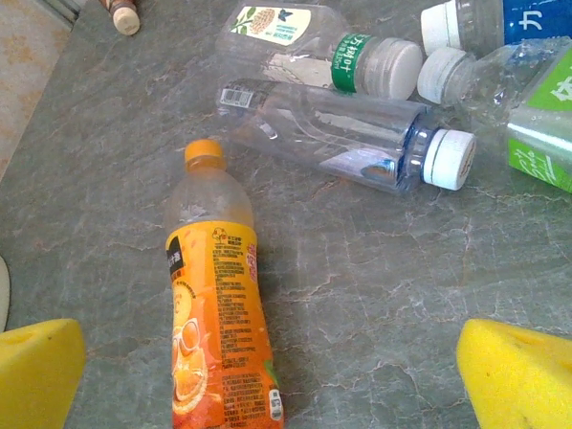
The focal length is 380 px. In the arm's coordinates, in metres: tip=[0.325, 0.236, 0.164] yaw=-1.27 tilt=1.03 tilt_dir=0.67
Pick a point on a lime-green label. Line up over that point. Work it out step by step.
Lime-green label: at (554, 94)
Where the gripper would land: (404, 363)
Error right in the picture ≈ 0.096 m
Error up in the picture ≈ 0.106 m
Picture right, in the arm's axes = (cos(yaw), sin(yaw)) = (cos(-1.27), sin(-1.27)) = (0.296, -0.955)
Picture up, in the arm's axes = (-sin(yaw), cos(yaw)) = (0.955, 0.296)
Move = error right × picture right + error up × picture up = 0.096 × (0.296, -0.955) + 0.106 × (0.955, 0.296) = (0.130, -0.060) m
Target = tip + move = (0.325, 0.236) + (0.130, -0.060) = (0.455, 0.176) m
Distance to move = √(0.130² + (-0.060)²) = 0.143 m
Lined up before the move (within 0.02 m)? 0.143 ≥ 0.02, so no
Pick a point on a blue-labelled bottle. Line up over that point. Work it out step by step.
Blue-labelled bottle: at (382, 144)
Where the gripper would land: (404, 363)
Error right in the picture ≈ 0.016 m, after correcting for the viewing angle (in raw pixels, the point is left of the landing spot)
Error up in the picture ≈ 0.110 m
Picture right, in the arm's axes = (cos(yaw), sin(yaw)) = (cos(-1.27), sin(-1.27)) = (0.296, -0.955)
Picture up, in the arm's axes = (-sin(yaw), cos(yaw)) = (0.955, 0.296)
Move = error right × picture right + error up × picture up = 0.016 × (0.296, -0.955) + 0.110 × (0.955, 0.296) = (0.110, 0.017) m
Target = tip + move = (0.325, 0.236) + (0.110, 0.017) = (0.435, 0.253) m
Distance to move = √(0.110² + 0.017²) = 0.111 m
Lined up before the move (within 0.02 m)? 0.111 ≥ 0.02, so no
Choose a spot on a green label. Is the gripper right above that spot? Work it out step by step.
Green label: at (352, 45)
Where the gripper would land: (404, 363)
Error right in the picture ≈ 0.009 m, after correcting for the viewing angle (in raw pixels, the point is left of the landing spot)
Error up in the picture ≈ 0.190 m
Picture right, in the arm's axes = (cos(yaw), sin(yaw)) = (cos(-1.27), sin(-1.27)) = (0.296, -0.955)
Picture up, in the arm's axes = (-sin(yaw), cos(yaw)) = (0.955, 0.296)
Move = error right × picture right + error up × picture up = 0.009 × (0.296, -0.955) + 0.190 × (0.955, 0.296) = (0.184, 0.048) m
Target = tip + move = (0.325, 0.236) + (0.184, 0.048) = (0.509, 0.284) m
Distance to move = √(0.184² + 0.048²) = 0.190 m
Lined up (within 0.02 m)? 0.190 ≥ 0.02, so no
